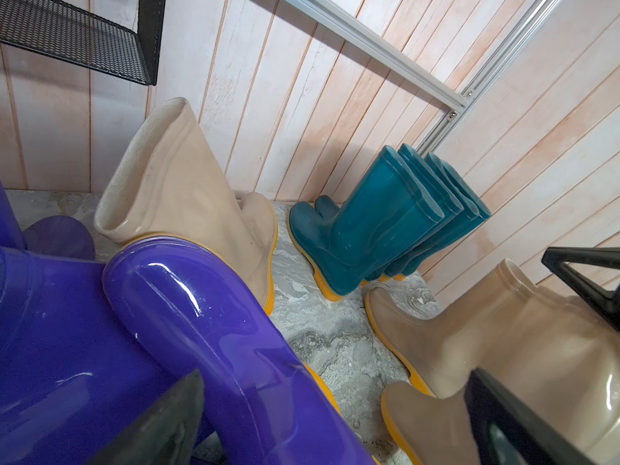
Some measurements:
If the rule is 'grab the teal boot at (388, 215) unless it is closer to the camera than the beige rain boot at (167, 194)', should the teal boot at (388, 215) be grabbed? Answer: yes
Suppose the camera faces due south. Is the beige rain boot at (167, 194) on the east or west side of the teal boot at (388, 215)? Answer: east
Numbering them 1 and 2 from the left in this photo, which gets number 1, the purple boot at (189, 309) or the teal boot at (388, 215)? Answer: the purple boot
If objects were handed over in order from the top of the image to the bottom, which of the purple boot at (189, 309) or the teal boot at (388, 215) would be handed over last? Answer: the purple boot
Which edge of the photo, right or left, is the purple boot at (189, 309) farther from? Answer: right
